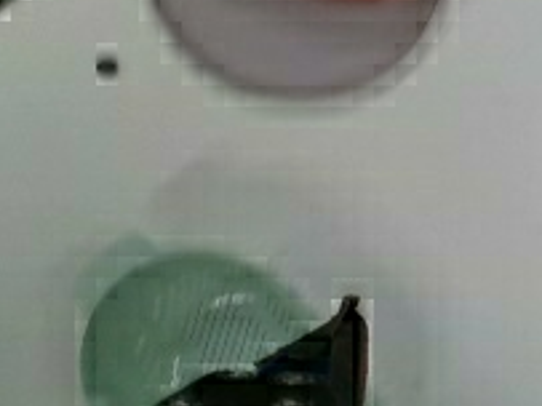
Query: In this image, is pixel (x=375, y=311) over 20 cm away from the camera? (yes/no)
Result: yes
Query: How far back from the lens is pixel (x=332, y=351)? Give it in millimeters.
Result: approx. 133 mm
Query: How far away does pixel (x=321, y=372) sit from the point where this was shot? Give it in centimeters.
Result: approx. 12.5 cm
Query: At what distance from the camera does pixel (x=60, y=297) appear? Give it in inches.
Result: approx. 22.7 in
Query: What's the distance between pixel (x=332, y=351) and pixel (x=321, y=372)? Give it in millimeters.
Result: approx. 8 mm
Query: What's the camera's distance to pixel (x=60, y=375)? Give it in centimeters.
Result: approx. 57.8 cm
